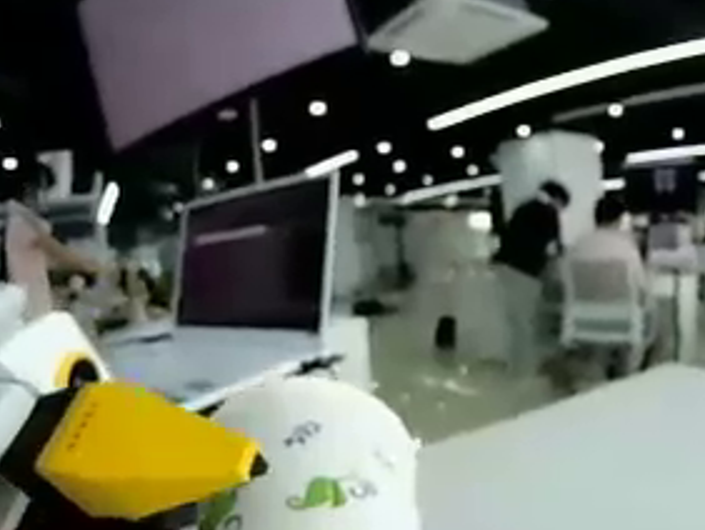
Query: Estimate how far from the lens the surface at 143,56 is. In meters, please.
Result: 0.785 meters
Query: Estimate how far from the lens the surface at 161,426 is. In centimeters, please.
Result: 9.9 centimeters
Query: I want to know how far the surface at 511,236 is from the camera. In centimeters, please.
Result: 364.6 centimeters
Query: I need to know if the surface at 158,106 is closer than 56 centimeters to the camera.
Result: No
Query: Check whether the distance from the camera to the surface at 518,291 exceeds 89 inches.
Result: Yes
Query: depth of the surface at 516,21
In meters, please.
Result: 3.103 meters
